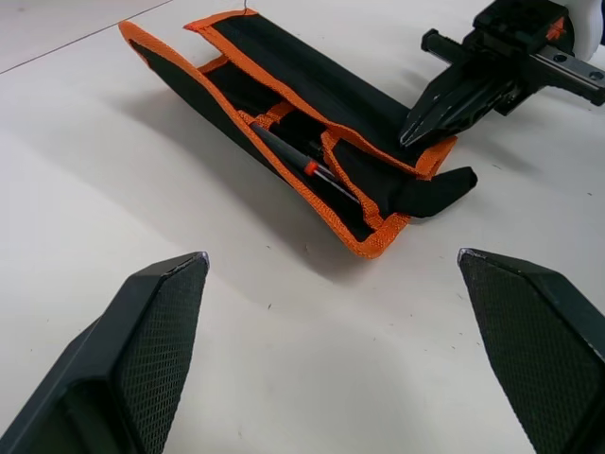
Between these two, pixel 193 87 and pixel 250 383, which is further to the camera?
pixel 193 87

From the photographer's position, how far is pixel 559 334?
64mm

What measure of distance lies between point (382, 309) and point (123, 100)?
18.3cm

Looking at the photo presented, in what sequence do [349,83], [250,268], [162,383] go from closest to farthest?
[162,383] → [250,268] → [349,83]

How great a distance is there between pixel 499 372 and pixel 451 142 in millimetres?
165

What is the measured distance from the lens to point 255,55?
0.227 meters

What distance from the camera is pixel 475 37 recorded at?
208 mm

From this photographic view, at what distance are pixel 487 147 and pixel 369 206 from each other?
10.0 centimetres

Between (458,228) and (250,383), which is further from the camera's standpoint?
(458,228)

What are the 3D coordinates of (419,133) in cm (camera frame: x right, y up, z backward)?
(6.4, 5.0, -20.7)

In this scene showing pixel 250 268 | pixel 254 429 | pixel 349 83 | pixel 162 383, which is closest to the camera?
pixel 162 383

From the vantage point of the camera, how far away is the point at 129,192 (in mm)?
177

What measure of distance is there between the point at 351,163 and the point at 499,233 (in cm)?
8.3

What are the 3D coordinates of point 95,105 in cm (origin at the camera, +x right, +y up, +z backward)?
(-11.7, 6.7, -20.9)

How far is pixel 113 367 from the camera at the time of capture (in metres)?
0.055

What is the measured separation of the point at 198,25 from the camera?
0.721ft

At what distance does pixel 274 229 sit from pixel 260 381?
0.225 feet

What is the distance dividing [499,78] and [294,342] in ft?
0.591

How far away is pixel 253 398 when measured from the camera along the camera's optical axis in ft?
0.419

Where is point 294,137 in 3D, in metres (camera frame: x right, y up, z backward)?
(-0.005, 0.047, -0.205)

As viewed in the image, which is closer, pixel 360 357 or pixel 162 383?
pixel 162 383

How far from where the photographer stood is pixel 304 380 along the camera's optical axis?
0.134m

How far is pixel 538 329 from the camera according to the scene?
0.226 feet
